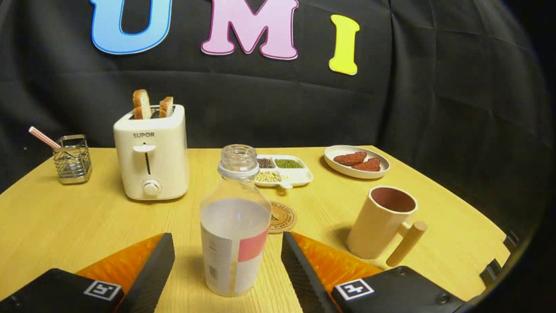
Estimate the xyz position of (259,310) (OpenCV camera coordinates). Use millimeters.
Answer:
(-8, 192, 187)

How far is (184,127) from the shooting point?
384 mm

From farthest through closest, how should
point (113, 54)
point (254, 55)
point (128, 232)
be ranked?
1. point (254, 55)
2. point (113, 54)
3. point (128, 232)

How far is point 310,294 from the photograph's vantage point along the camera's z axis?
8.5cm

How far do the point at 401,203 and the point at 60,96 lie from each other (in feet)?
3.03

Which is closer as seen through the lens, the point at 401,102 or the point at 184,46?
the point at 184,46

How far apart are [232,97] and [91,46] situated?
0.52 m

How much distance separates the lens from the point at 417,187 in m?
0.52

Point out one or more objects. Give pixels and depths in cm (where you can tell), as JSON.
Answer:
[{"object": "wire holder", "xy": [72, 158]}, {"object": "white toaster", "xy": [151, 157], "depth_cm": 31.5}, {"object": "round brown coaster", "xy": [283, 217], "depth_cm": 36.3}, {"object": "wooden table", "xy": [63, 226], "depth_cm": 21.4}, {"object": "beige cup", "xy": [381, 221], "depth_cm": 24.9}, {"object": "clear uncapped bottle", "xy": [234, 226]}]

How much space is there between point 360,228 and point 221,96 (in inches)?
23.70

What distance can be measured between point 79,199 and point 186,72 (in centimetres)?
51.8

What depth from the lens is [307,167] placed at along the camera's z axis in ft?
1.96

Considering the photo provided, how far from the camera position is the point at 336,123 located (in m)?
0.92

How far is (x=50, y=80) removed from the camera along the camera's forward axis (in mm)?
384

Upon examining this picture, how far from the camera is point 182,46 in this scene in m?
0.56

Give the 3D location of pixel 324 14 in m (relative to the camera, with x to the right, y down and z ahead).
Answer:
(0.227, -0.643, 0.716)

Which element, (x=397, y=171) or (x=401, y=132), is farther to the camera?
(x=401, y=132)

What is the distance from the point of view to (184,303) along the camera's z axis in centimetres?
17.9
